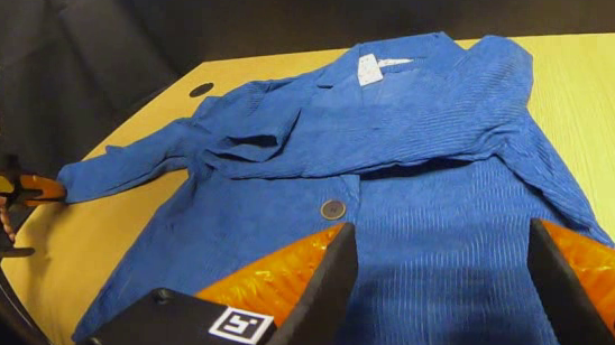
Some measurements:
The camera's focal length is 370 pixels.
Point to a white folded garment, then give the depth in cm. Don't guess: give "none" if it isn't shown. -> none
